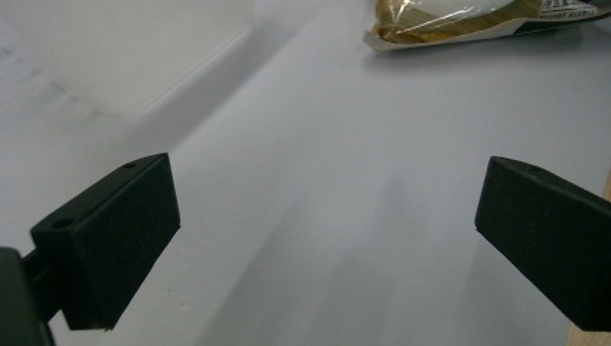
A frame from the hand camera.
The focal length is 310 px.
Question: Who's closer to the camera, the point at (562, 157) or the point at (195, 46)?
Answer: Looks like the point at (562, 157).

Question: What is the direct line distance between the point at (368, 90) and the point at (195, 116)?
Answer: roughly 10.3 cm

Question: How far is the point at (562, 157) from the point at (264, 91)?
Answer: Roughly 16.0 cm in a straight line.

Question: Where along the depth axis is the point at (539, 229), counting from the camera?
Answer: I'd estimate 6.8 cm.

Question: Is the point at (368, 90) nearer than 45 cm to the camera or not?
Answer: Yes

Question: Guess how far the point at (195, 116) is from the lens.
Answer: Around 18.4 cm.

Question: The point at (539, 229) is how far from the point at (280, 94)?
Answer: I get 15.0 cm.

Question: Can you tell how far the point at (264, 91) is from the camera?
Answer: The point at (264, 91) sits about 19.0 cm away.

